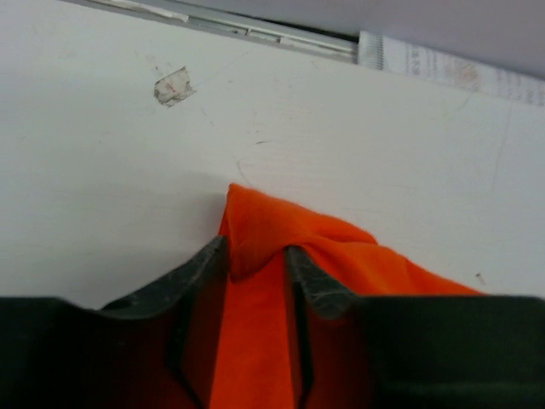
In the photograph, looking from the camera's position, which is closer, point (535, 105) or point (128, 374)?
point (128, 374)

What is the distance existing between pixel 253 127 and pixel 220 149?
30 mm

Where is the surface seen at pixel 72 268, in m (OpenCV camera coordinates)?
(-0.107, 0.034, 0.184)

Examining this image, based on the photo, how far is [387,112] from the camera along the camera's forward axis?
271 mm

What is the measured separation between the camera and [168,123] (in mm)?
220

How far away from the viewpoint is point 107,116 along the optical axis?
210mm

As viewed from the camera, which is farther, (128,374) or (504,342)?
(128,374)

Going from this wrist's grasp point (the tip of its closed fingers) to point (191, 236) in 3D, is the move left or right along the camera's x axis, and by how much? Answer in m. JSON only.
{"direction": "left", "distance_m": 0.041}

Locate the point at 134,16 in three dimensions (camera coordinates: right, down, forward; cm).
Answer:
(-10.1, -14.7, 25.4)

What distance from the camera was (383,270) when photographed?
22.2 centimetres

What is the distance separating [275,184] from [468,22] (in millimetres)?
234

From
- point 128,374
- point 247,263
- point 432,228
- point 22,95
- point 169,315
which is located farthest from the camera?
point 432,228

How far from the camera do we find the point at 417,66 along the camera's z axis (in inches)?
12.29

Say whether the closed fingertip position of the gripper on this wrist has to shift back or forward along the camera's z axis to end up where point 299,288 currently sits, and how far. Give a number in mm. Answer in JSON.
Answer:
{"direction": "back", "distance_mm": 42}

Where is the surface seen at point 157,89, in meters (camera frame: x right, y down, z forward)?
(-0.073, -0.079, 0.223)

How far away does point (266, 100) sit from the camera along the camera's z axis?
0.244 meters

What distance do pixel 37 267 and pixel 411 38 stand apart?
349 millimetres

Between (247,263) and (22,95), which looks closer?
(247,263)

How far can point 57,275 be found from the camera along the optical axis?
18.1 cm

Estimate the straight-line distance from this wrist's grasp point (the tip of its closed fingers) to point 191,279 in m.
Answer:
0.044

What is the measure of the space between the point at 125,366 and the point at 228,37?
24.4 cm

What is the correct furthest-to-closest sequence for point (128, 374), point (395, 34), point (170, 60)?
point (395, 34) > point (170, 60) > point (128, 374)

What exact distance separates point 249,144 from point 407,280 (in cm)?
14.2

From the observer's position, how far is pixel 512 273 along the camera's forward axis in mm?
266

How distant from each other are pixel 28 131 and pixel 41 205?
46 millimetres

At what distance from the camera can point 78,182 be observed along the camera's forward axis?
0.196 m

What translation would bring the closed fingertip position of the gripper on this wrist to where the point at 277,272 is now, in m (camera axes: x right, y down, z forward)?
(0.012, 0.023, 0.055)
